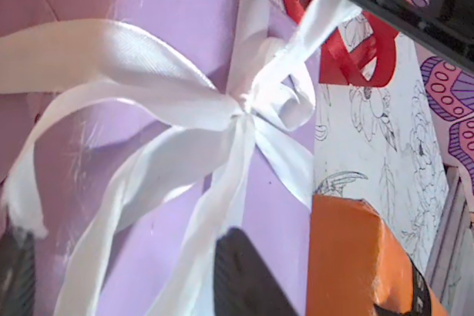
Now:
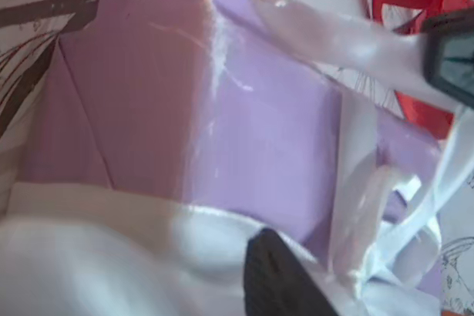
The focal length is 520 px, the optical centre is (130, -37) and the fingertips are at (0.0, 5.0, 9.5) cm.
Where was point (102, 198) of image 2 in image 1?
[49, 33]
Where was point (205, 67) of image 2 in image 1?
out of view
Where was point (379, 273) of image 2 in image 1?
[265, 111]
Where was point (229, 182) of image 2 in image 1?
[150, 13]
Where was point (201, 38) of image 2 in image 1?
out of view
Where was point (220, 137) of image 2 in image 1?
out of view
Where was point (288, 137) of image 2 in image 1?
out of view
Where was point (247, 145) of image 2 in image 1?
out of view
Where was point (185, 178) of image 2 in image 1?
[116, 5]
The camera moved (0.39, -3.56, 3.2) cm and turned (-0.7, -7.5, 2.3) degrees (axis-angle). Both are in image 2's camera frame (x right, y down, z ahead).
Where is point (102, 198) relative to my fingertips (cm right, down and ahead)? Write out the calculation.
Same point in image 1: (49, 33)
Lens distortion: small
Without the rotation = (49, 33) rotated by (0.7, 7.5, -2.3) degrees = (120, 28)
Shift in y = 28 - 198 = -170 px
Pixels from centre = 28 - (-37) = 65 px
Depth = (focal length · move down - pixels from centre · move ahead) / shift = (520 · (-3.56) - 65 · 3.2) / (-170) = (-1851.2 - 208) / (-170) = -2059.2 / (-170) = 12.1 cm
Right of the camera ≈ -0.6 cm
Down from the camera ≈ 5.1 cm
Offset = (right, down, depth) - fingertips = (-0.6, 5.1, 12.1) - (0.0, 5.0, 9.5) = (-0.6, 0.1, 2.6) cm
If I closed now, would that point be between the fingertips? no
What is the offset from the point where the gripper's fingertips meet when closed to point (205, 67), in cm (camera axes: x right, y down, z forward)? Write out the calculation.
Same point in image 1: out of view, so can't triangulate
Depth by eye ≈ 12.7 cm
Right of the camera = (x - centre x) · depth / focal length = (205 - 130) · 12.7 / 520 = 1.8 cm
Down from the camera = (y - centre y) · depth / focal length = (67 - (-37)) · 12.7 / 520 = 2.5 cm
Offset = (right, down, depth) - fingertips = (1.8, 2.5, 12.7) - (0.0, 5.0, 9.5) = (1.8, -2.5, 3.2) cm
If I closed now, would that point be between the fingertips? no
